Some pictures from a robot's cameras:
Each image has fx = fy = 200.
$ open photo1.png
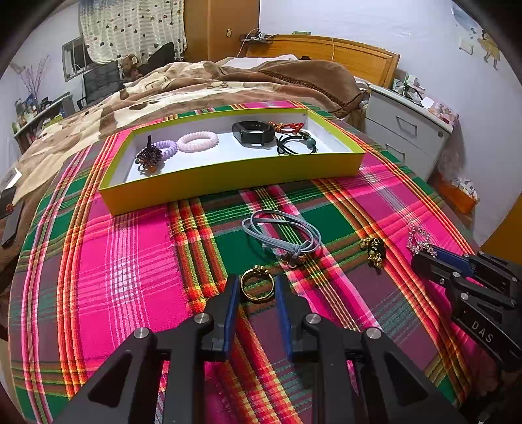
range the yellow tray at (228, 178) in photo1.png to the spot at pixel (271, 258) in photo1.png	8 cm
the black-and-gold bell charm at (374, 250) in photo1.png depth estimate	14 cm
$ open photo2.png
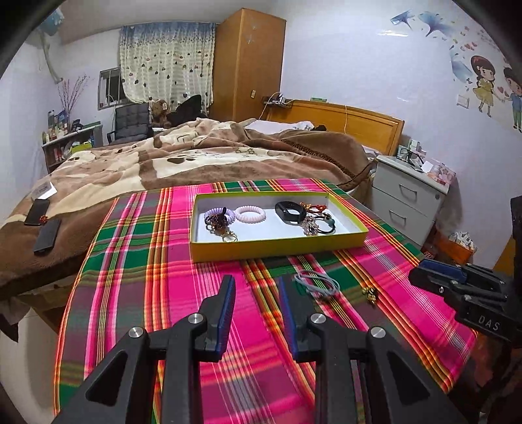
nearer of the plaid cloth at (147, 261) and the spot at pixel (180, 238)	The plaid cloth at (147, 261)
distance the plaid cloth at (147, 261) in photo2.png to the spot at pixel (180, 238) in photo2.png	7 cm
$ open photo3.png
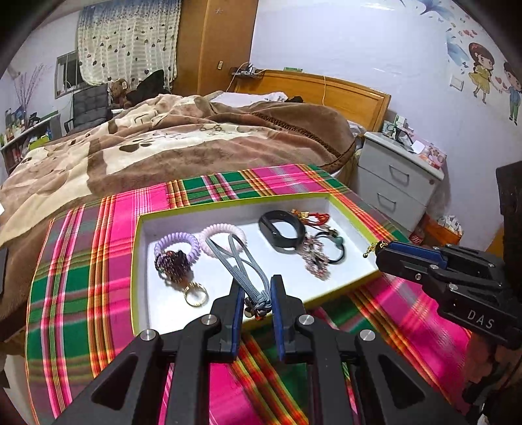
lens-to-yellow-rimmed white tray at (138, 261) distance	18 cm
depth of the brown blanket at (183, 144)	62 cm
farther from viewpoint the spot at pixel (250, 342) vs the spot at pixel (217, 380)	The spot at pixel (250, 342)
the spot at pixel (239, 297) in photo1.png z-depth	11 cm
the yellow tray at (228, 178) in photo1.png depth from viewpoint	17 cm
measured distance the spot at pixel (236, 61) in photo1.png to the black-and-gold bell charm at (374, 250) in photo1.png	181 cm
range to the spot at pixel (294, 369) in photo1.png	9 cm
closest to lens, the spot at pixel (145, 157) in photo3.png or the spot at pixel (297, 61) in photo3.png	The spot at pixel (145, 157) in photo3.png
